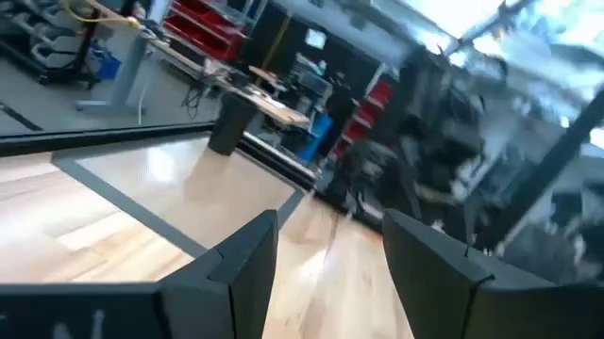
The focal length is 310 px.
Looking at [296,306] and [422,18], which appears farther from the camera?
[422,18]

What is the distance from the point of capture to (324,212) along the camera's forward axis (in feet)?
2.271

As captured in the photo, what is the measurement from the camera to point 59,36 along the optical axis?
238.9 cm

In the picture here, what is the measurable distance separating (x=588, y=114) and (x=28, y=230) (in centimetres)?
94.4

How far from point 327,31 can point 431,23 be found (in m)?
1.309

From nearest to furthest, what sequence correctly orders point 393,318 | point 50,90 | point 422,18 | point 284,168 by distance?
point 393,318 → point 284,168 → point 50,90 → point 422,18

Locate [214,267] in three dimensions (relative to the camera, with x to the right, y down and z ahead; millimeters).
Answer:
(-19, 21, 66)

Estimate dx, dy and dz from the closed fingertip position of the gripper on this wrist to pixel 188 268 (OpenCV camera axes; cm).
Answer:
(-3.5, 0.2, -4.4)

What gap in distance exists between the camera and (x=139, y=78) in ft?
9.828

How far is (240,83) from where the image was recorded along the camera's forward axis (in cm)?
221.0

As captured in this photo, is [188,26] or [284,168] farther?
[188,26]

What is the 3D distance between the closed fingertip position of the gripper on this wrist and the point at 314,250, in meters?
0.429

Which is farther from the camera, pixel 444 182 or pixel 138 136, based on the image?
pixel 138 136

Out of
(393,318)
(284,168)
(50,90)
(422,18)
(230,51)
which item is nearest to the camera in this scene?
(393,318)

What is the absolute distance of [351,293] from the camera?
0.463 meters

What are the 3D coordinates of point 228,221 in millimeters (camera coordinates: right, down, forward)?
(-115, 75, 464)

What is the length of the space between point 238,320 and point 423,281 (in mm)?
46

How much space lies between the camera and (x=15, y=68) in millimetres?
2454

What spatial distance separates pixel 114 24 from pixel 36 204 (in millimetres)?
2426

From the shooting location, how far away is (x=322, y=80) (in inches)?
165.00

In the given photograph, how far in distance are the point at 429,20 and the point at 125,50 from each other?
11.785 ft

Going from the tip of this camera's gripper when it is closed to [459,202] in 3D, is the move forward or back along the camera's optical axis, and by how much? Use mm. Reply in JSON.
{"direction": "forward", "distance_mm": 261}

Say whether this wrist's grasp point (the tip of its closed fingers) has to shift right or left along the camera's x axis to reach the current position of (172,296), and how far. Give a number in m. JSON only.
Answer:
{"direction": "left", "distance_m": 0.027}

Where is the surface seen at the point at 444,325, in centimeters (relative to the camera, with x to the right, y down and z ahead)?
(3.2, 3.5, 6.9)

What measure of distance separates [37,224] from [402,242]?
0.346 metres

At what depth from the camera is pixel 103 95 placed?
2865mm

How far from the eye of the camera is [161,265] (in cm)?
32.2
